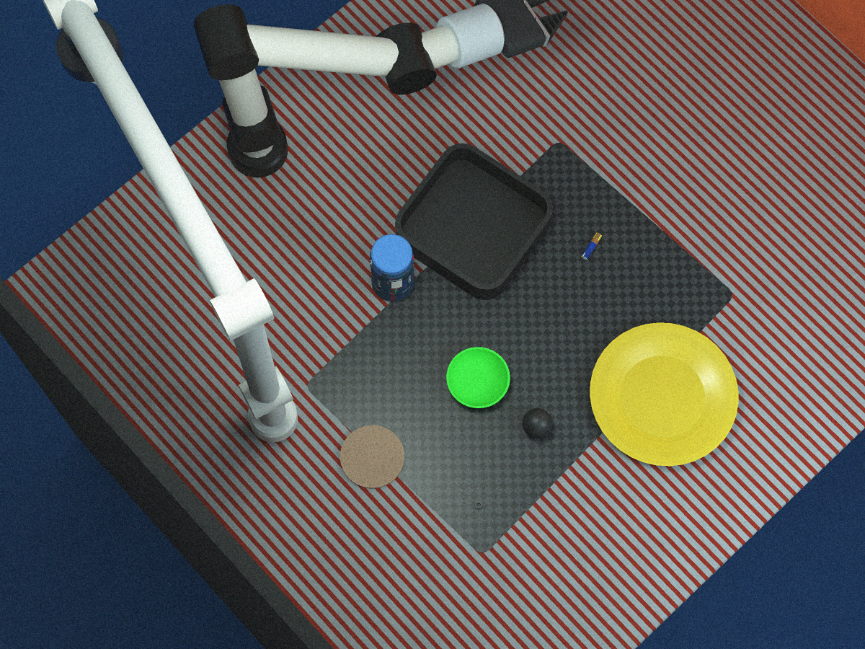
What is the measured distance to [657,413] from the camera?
2529 mm

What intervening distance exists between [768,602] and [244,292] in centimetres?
160.6

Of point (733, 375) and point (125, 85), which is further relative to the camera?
point (733, 375)

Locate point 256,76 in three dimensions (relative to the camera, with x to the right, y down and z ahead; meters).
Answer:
(-0.240, -0.336, 2.407)

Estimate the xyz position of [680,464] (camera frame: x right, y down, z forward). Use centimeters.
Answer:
(34.8, 19.6, 249.2)

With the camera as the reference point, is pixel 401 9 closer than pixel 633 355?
No

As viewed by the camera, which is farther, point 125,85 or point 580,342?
point 580,342

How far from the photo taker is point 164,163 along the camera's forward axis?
2.115 meters

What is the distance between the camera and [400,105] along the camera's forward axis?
2.679 m

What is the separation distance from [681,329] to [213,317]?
67.7 centimetres

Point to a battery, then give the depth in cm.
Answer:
(591,246), 260.0 cm

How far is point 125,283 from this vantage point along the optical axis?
8.492 ft

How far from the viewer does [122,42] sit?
3.616m

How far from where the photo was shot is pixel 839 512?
131.06 inches

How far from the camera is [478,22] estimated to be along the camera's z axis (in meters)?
2.427

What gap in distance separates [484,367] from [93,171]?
1.288 meters

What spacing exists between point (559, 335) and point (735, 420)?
0.280 metres

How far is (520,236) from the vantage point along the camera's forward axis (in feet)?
8.569

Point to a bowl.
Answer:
(478, 377)
